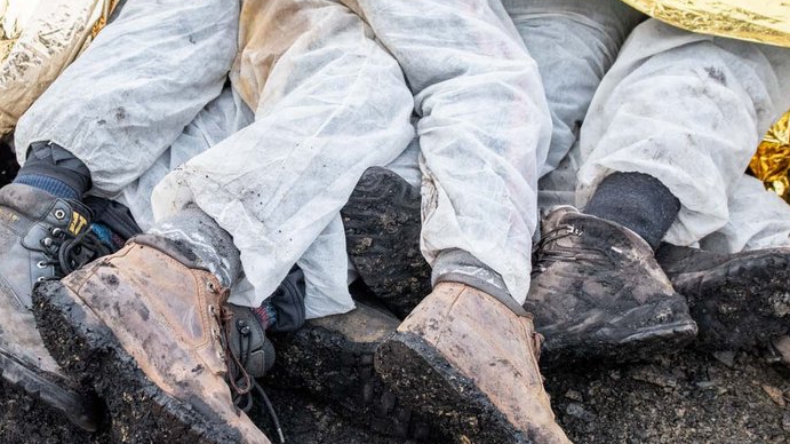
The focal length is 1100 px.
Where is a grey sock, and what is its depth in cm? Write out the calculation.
Location: (202, 244)
Edge pixels: (169, 216), (242, 276)
Span in the image = sqrt((242 - 169)^2 + (276 - 216)^2) = 94 px
True span ≈ 9.4 cm
Depth = focal length * true span / span in the image = 1100 * 9.4 / 94 = 110.0 cm
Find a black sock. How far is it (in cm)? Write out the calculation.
Location: (636, 204)
Edge pixels: (596, 190), (676, 217)
Span in the image = sqrt((676 - 596)^2 + (217 - 190)^2) = 84 px
True span ≈ 9.3 cm
Depth = focal length * true span / span in the image = 1100 * 9.3 / 84 = 121.8 cm
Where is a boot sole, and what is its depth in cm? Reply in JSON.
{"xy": [145, 405], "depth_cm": 96.1}
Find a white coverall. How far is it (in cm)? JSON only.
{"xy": [367, 70], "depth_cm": 122.7}
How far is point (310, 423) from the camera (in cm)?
121.4
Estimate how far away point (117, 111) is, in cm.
125.6
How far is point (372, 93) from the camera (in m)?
1.206
